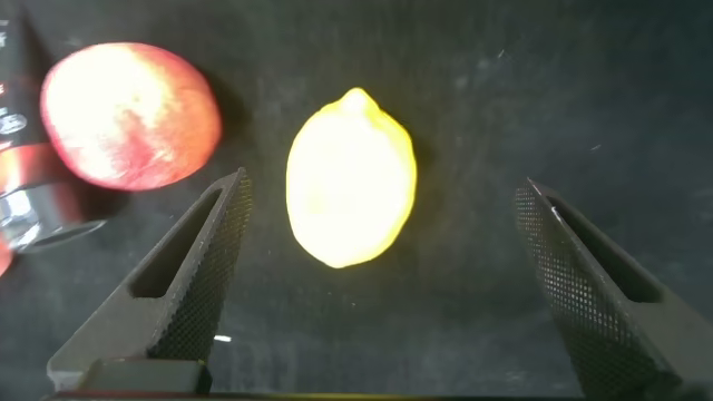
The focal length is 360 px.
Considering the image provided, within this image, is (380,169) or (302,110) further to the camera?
(302,110)

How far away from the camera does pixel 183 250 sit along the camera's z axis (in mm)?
90

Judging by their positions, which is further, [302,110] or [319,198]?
[302,110]

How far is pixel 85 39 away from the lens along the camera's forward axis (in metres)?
0.197

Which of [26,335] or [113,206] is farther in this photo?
[26,335]

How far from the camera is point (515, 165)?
0.635 feet

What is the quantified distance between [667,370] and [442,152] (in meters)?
0.145

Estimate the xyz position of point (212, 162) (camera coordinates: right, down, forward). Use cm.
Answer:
(-8.4, -2.5, 21.5)

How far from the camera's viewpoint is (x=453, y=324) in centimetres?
23.4

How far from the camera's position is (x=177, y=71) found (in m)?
0.165

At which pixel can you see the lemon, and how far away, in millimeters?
(351,177), 153 millimeters

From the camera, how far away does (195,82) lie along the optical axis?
173mm

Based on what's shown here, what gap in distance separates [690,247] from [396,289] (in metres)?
0.165

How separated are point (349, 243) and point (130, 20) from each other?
0.545ft

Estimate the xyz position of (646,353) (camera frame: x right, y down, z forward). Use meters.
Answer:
(0.055, 0.028, 0.067)

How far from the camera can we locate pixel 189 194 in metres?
0.224

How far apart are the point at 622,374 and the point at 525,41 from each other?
15.3cm

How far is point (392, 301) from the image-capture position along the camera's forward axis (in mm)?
234
